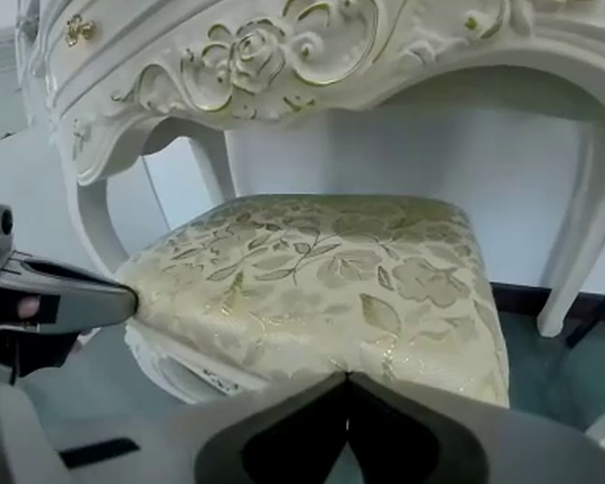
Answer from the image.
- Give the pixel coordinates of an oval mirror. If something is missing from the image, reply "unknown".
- unknown
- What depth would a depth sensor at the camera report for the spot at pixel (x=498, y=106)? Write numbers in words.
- thirteen inches
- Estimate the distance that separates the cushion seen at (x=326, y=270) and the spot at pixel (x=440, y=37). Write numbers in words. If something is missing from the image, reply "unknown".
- five inches
